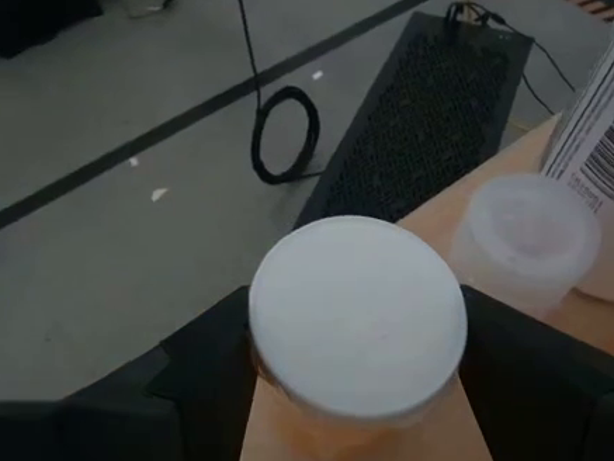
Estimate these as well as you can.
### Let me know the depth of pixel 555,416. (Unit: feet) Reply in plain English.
Around 0.2 feet.

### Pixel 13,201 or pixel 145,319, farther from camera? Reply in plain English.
Pixel 13,201 is the farther one.

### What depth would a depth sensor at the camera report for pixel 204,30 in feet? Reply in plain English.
Approximately 5.6 feet.

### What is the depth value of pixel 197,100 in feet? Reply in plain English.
Looks like 5.0 feet.

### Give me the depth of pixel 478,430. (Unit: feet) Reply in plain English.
0.4 feet.

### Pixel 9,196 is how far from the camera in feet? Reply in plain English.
Pixel 9,196 sits about 4.7 feet away.

